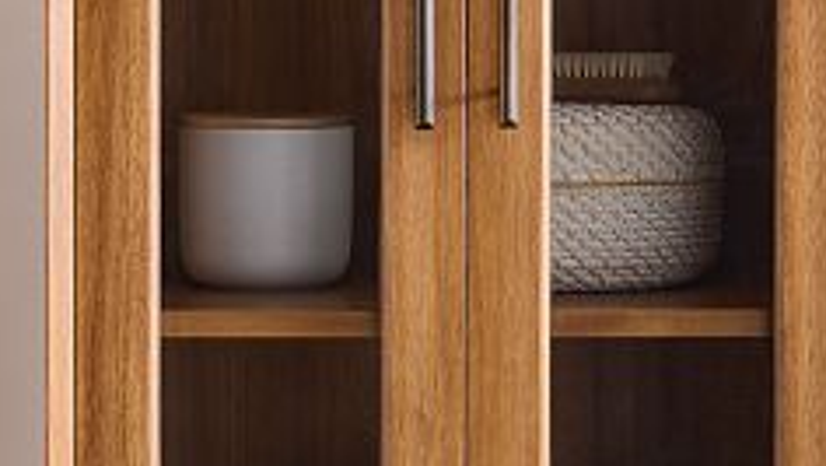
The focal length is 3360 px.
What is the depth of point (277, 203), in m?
2.361
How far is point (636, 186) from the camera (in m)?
2.359
